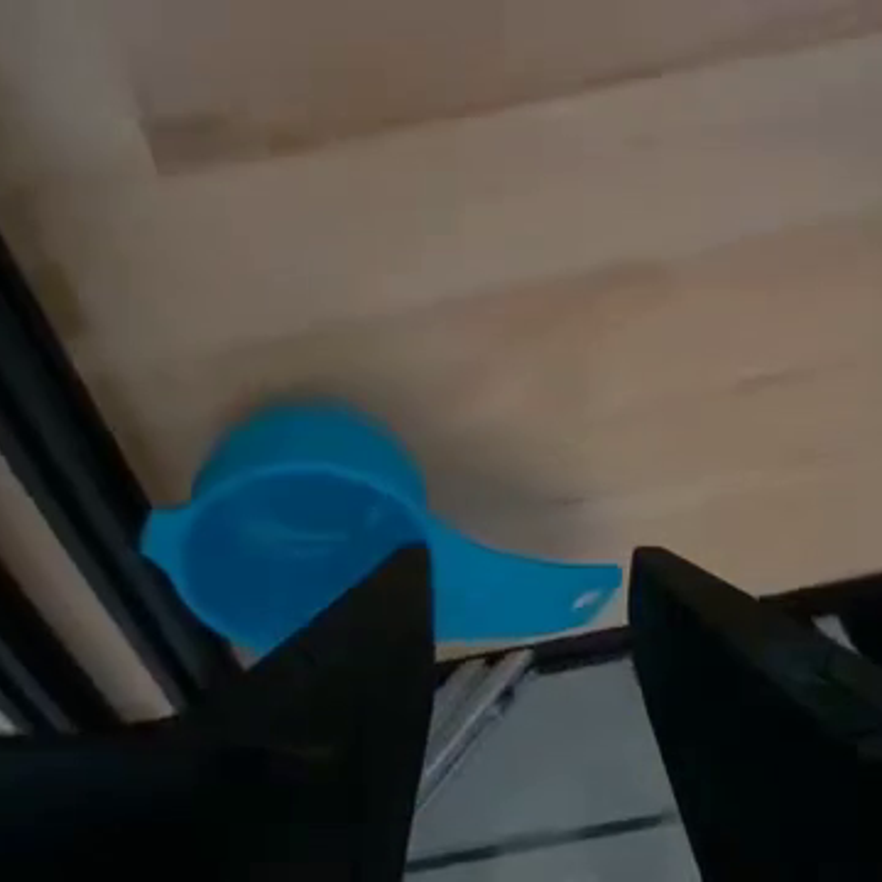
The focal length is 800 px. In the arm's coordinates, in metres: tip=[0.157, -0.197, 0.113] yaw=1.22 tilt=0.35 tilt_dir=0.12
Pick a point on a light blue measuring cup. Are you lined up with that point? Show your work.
Light blue measuring cup: at (305, 510)
Spot straight below the gripper: (432, 234)
Error right in the image: about -0.043 m
Error up in the image: about -0.081 m
Image right, in the arm's axes = (cos(yaw), sin(yaw)) = (cos(1.22), sin(1.22)) = (0.344, 0.939)
Image up, in the arm's axes = (-sin(yaw), cos(yaw)) = (-0.939, 0.344)
Move = error right * image right + error up * image up = -0.043 * (0.344, 0.939) + (-0.081) * (-0.939, 0.344) = (0.061, -0.068) m
New position = tip + move = (0.157, -0.197) + (0.061, -0.068) = (0.218, -0.265) m
Length of the move = sqrt(0.061^2 + (-0.068)^2) = 0.091 m
Lined up (within 0.02 m)? 0.091 >= 0.02, so no
